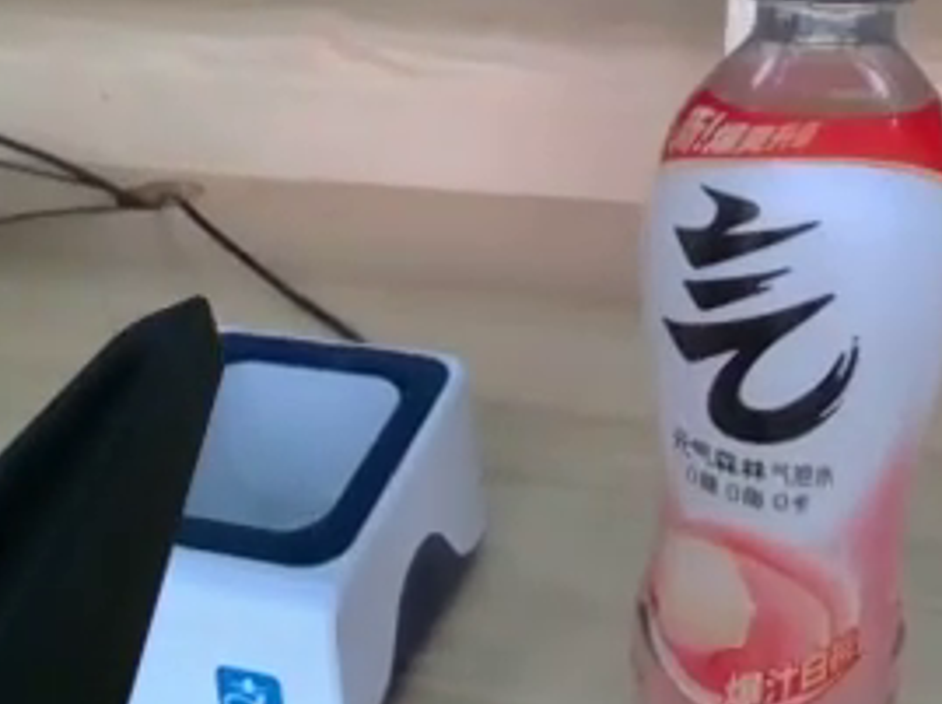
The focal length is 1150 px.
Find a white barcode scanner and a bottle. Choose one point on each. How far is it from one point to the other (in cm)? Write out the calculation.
White barcode scanner: at (334, 513), depth ≈ 29.1 cm
Bottle: at (810, 222), depth ≈ 19.7 cm
Gap in the image plane ≈ 11.9 cm
Depth gap = 29.1 − 19.7 = 9.4 cm
Distance = √(gap in the image plane² + depth gap²) = √(11.9² + 9.4²) = 15.2 cm
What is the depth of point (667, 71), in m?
0.601
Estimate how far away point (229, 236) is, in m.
0.609
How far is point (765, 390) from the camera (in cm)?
21.3
